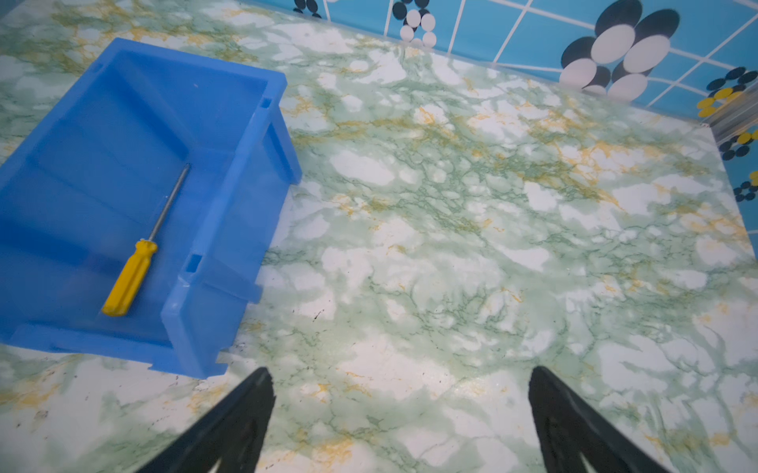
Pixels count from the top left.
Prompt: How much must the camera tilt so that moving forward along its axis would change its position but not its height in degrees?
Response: 67

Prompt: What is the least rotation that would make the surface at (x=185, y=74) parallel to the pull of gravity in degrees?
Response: 3

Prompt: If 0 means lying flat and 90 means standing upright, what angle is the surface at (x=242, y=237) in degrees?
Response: 88

